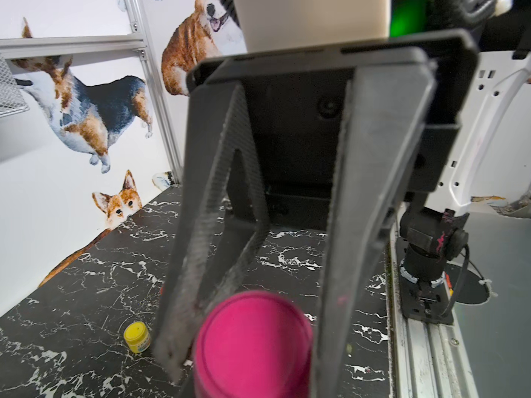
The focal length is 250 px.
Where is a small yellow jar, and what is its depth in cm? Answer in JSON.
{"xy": [137, 337], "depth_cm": 39.7}
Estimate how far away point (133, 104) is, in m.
0.776
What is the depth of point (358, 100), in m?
0.067
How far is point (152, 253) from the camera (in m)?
0.615
